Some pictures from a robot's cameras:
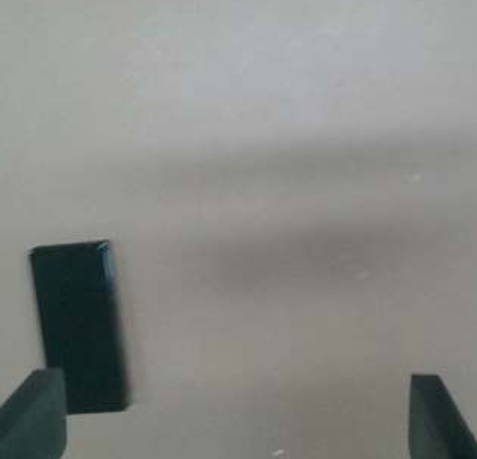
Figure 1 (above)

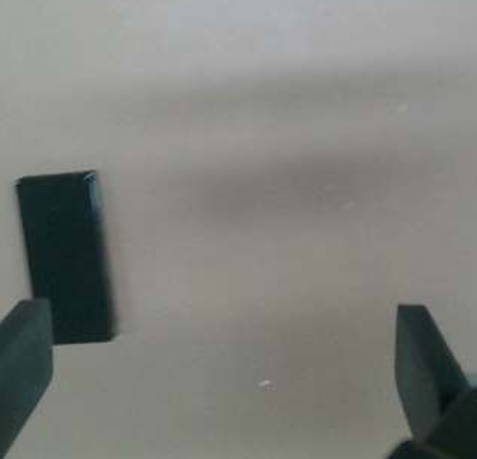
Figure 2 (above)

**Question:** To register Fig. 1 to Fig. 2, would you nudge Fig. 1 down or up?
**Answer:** up

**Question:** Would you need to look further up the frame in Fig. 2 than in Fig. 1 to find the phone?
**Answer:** yes

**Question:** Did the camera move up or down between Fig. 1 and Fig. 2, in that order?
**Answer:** down

